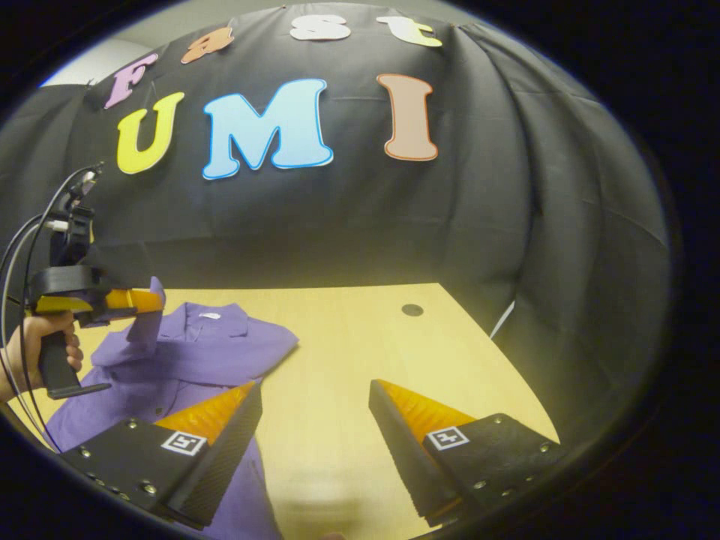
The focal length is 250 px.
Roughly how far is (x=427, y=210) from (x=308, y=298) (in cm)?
41.0

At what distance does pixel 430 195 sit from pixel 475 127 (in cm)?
29.8

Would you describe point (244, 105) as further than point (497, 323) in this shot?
No

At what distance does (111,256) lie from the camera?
0.496 m

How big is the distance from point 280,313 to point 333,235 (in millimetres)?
256

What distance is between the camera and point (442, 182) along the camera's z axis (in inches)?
23.09

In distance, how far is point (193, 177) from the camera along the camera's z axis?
19.15 inches

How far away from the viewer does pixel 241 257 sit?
0.587 m

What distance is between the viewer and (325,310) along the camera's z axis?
0.529 m

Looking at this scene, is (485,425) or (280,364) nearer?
(485,425)

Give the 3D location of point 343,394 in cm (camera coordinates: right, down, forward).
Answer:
(-1.6, 21.1, 31.6)

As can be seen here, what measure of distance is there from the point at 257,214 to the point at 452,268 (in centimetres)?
56.7

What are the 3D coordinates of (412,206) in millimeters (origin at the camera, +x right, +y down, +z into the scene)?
(144, -187, 604)

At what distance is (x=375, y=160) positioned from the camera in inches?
21.13

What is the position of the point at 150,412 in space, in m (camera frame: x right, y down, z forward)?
(-0.299, 0.248, 0.190)

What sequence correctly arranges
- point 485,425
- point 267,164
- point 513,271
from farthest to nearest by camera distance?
1. point 513,271
2. point 267,164
3. point 485,425

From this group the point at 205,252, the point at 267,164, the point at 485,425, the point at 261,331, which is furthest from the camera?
the point at 205,252

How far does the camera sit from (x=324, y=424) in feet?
0.851

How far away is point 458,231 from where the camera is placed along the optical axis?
63.6 cm

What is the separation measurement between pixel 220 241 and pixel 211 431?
609 mm

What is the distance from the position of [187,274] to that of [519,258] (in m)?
1.012

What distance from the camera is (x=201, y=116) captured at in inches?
16.65

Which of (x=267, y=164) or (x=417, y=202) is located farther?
(x=417, y=202)
